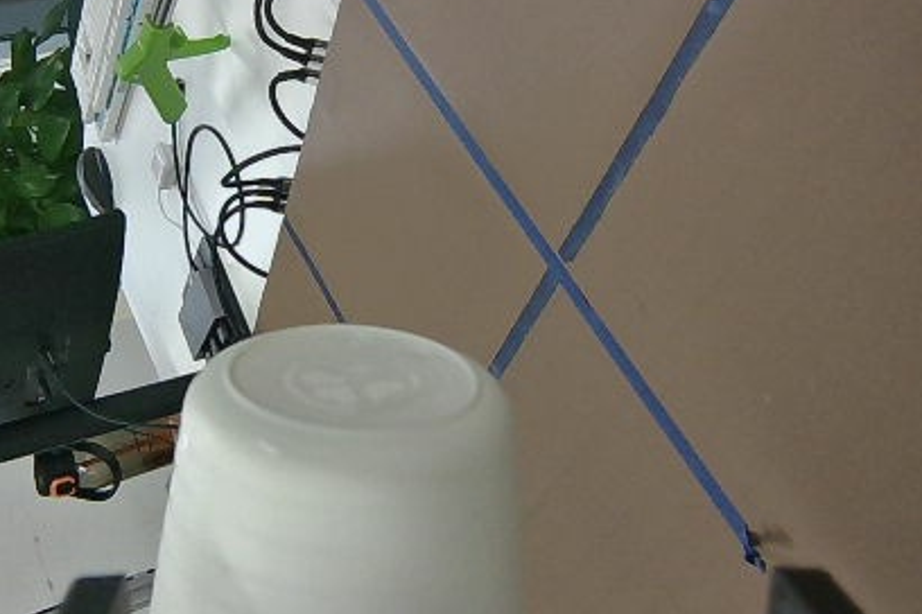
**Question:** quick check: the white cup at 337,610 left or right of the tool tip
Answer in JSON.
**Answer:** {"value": "left"}

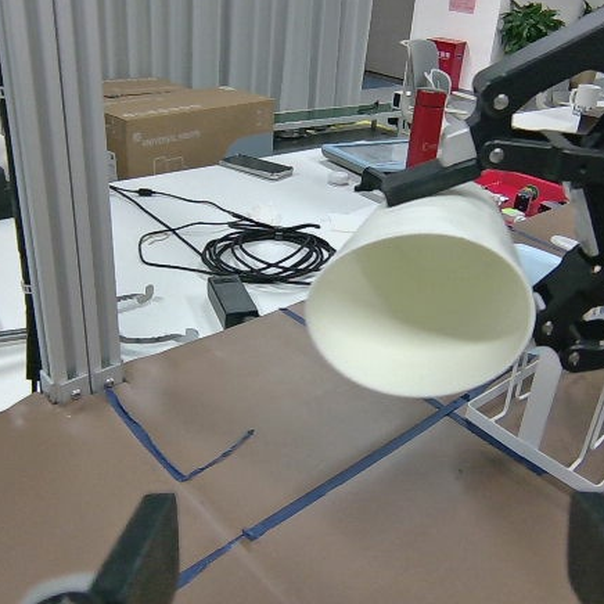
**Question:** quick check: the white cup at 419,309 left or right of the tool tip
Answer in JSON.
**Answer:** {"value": "right"}

